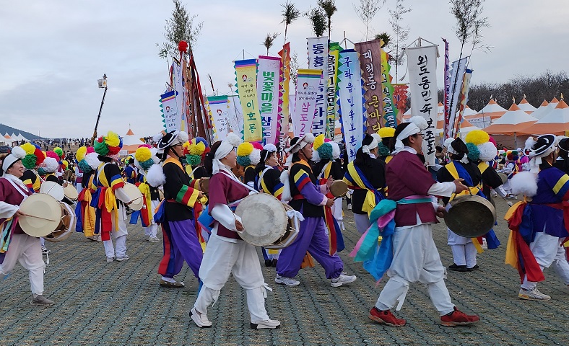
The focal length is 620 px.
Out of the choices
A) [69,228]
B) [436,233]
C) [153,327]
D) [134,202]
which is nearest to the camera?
[153,327]

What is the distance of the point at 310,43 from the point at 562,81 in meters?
60.8

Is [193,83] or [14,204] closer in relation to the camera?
[14,204]

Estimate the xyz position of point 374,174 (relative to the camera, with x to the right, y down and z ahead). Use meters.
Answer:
(1.28, 0.03, 8.73)

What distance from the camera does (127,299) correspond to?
6.99m

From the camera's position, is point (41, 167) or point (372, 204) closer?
point (372, 204)

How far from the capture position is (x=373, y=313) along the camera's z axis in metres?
5.59

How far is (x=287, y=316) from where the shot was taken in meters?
6.14

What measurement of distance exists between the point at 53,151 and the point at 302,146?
8.21m

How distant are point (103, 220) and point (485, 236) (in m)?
5.69

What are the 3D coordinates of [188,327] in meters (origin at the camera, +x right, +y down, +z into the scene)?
(-0.89, 1.42, 5.66)

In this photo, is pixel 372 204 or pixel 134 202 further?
pixel 134 202

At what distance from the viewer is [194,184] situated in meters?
7.48

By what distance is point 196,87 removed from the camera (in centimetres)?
1060

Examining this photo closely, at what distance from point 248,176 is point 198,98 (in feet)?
5.95

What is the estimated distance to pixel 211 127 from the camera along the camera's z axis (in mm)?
14402

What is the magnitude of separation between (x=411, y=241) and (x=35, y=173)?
7513 millimetres

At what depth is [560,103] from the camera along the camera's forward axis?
2481cm

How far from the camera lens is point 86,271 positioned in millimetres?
9018

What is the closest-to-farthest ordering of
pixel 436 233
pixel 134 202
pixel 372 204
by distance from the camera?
pixel 372 204 → pixel 134 202 → pixel 436 233

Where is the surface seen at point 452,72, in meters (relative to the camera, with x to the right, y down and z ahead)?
(3.37, -2.03, 12.37)

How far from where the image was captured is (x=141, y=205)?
1083 centimetres

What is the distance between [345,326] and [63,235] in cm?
327
